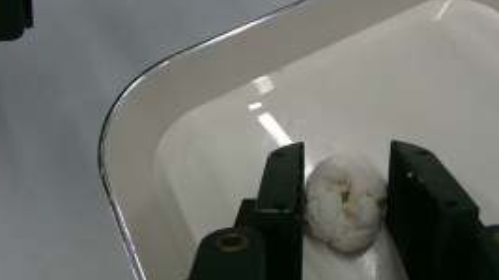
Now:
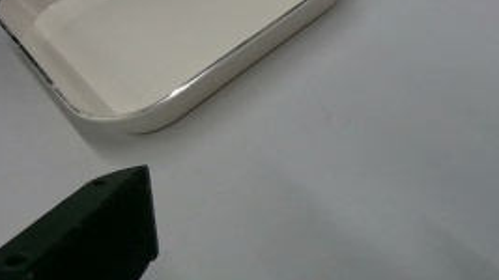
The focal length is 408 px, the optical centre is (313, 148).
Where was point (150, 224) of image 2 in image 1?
on the gripper
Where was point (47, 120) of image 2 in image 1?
out of view
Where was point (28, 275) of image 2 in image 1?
on the gripper
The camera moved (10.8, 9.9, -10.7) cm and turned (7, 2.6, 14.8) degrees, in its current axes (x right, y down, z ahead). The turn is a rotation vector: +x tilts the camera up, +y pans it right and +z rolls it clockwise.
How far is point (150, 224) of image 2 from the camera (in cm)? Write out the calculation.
Match in image 1: it moves with the camera, so can't triangulate
Estimated depth ~ 8.8 cm
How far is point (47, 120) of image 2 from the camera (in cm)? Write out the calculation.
Match in image 1: out of view, so can't triangulate
Estimated depth ~ 18.4 cm
